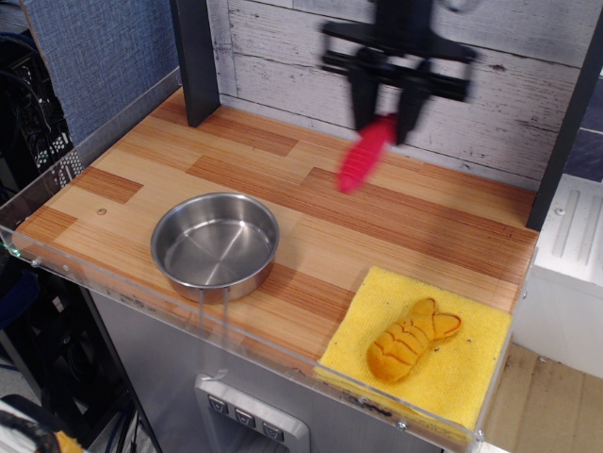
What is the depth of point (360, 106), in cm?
37.5
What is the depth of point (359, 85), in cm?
36.6
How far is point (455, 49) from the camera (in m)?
0.34
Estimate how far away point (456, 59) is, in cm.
33.7
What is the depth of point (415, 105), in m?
0.36
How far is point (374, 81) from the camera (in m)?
0.37
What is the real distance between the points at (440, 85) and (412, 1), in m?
0.05
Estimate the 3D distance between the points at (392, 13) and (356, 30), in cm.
3.5
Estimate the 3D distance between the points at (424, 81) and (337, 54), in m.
0.07
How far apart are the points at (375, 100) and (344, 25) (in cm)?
5.3
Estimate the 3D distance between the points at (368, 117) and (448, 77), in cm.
5.8
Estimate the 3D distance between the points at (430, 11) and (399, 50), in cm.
3.2
